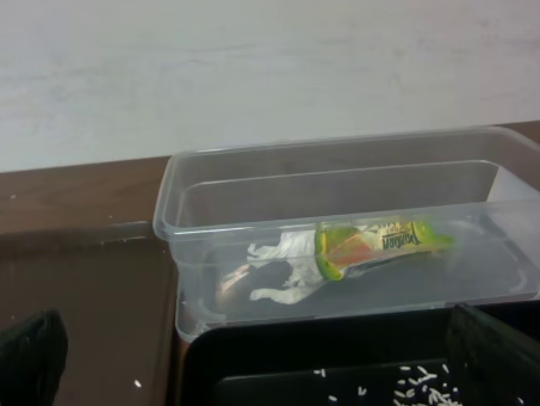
- the wrapper at <383, 244> or the surface at <57, 184> in front: wrapper at <383, 244>
- nearer of the surface at <476, 92> and the surface at <122, 364>: surface at <122, 364>
- the napkin at <299, 258> z-depth (cm): 27.8
- the surface at <333, 346> z distance from camera (cm): 26.8
